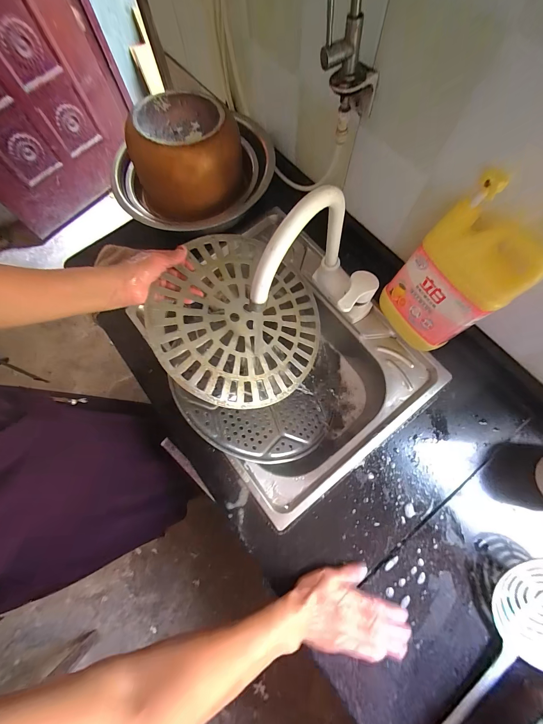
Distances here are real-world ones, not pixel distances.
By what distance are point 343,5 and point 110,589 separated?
171.3cm

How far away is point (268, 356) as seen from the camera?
481 millimetres

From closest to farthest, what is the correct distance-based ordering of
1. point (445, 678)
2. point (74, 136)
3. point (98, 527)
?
point (445, 678), point (98, 527), point (74, 136)

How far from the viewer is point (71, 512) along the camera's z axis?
0.535 meters

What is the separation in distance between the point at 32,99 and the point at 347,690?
1892mm

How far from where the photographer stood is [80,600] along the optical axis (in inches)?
40.09

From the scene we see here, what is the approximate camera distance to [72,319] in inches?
47.13

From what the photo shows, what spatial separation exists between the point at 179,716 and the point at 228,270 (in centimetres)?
53.4

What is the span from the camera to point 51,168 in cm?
117.2

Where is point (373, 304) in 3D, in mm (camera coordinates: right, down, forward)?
(202, -113, 535)

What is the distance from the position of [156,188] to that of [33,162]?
108.2 cm

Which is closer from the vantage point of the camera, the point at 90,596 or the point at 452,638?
the point at 452,638

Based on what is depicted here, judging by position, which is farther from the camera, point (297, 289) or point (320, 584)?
point (297, 289)

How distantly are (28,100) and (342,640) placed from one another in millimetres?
1824

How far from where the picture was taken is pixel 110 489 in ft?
1.906

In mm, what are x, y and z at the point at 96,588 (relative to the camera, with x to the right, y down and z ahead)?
(-678, 881, 1053)

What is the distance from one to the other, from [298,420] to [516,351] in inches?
15.66

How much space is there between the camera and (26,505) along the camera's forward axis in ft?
1.662

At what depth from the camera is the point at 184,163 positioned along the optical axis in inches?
18.59

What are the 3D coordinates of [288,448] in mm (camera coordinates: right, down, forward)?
(33, 170, 530)

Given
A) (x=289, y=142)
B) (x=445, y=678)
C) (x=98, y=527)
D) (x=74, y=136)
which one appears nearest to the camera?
(x=445, y=678)

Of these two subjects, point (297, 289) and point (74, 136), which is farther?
point (74, 136)

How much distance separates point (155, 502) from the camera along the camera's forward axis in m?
0.600
